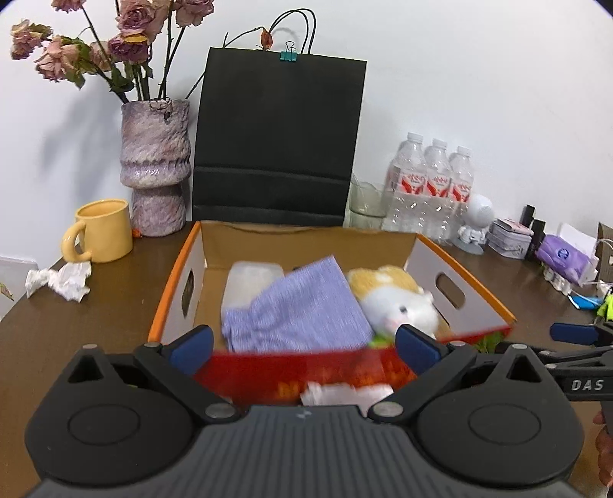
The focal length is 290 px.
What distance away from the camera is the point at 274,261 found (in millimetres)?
398

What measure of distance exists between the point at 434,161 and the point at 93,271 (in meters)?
0.642

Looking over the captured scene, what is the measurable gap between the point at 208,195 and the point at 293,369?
0.338m

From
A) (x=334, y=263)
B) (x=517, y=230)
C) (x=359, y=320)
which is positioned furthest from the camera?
(x=517, y=230)

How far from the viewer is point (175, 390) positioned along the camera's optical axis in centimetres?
6.5

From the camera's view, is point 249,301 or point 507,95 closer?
point 249,301

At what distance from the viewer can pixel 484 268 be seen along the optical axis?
51.3cm

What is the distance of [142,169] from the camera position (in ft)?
1.284

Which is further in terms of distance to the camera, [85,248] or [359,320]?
[85,248]

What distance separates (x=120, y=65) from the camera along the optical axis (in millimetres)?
329

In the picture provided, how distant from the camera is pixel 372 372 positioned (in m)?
0.204

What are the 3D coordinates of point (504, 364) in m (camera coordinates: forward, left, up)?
(0.070, -0.063, -0.034)

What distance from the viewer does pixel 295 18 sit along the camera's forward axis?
0.401 metres

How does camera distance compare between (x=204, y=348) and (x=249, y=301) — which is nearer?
(x=204, y=348)

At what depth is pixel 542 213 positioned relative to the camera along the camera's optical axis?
2.085 feet

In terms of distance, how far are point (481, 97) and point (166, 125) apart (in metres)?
0.647

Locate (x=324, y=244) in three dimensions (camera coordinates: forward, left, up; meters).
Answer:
(0.399, -0.028, 0.018)

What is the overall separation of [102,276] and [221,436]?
0.394 meters

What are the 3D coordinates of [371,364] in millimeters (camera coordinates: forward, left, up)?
(198, -50, -80)

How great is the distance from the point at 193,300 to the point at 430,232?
1.657ft

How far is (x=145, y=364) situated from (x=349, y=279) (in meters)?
0.255

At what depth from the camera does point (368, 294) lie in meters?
0.280

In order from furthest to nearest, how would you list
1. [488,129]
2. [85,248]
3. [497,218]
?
1. [497,218]
2. [488,129]
3. [85,248]
